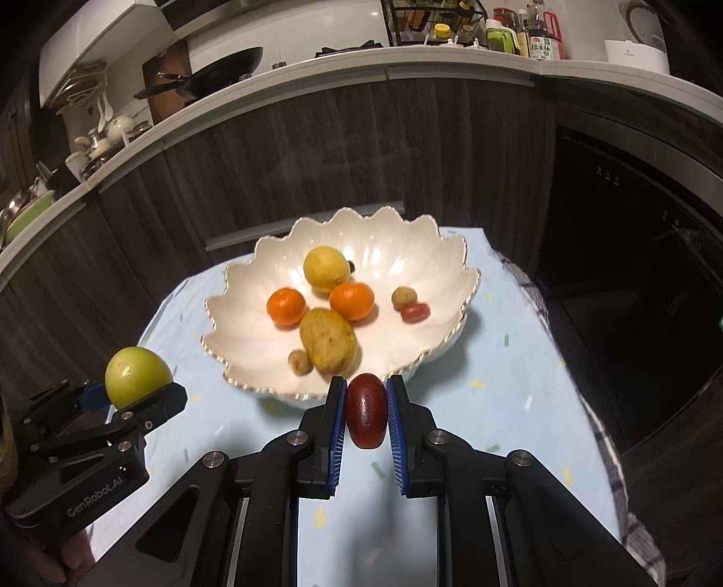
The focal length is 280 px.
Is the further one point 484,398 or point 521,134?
point 521,134

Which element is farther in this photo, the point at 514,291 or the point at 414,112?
the point at 414,112

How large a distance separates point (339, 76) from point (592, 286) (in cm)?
76.0

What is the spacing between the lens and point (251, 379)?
220 mm

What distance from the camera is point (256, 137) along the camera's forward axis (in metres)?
0.522

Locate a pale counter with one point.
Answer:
[316, 67]

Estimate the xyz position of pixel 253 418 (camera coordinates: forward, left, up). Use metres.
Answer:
(0.238, 0.108, -0.104)

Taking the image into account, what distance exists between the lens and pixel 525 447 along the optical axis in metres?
0.173

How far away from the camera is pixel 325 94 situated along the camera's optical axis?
46.4cm

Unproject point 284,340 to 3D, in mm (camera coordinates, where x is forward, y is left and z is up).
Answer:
(299, 90, -32)

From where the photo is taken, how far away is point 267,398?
254mm

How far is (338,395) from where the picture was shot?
100mm

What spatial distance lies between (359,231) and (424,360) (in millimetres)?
231

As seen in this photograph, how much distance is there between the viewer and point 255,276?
0.338 metres

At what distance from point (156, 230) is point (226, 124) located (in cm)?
41.1

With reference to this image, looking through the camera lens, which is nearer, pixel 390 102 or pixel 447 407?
pixel 447 407

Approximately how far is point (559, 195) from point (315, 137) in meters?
0.607

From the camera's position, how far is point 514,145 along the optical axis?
0.526 m
